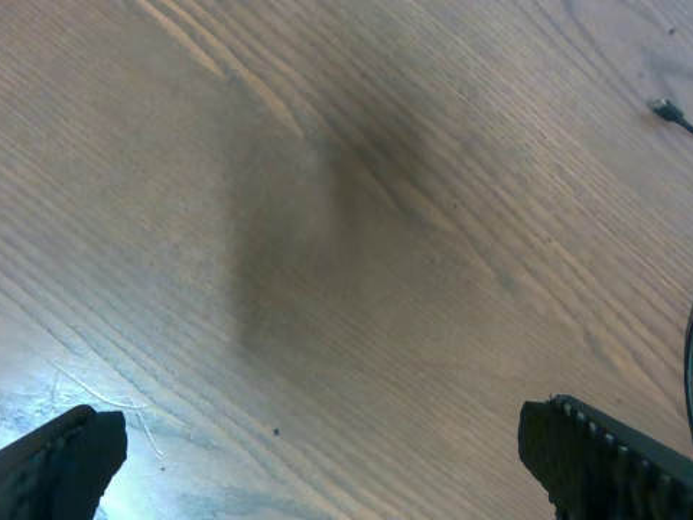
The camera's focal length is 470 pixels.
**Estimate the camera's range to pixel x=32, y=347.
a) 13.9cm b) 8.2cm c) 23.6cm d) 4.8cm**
c

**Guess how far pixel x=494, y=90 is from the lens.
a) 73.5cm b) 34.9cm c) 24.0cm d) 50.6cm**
b

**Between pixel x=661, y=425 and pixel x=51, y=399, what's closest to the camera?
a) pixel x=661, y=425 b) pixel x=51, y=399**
b

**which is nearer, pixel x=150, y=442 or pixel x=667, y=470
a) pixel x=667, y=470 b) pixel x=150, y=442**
a

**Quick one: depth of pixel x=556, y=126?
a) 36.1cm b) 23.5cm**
a

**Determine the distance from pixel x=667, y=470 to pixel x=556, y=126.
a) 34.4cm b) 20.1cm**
a

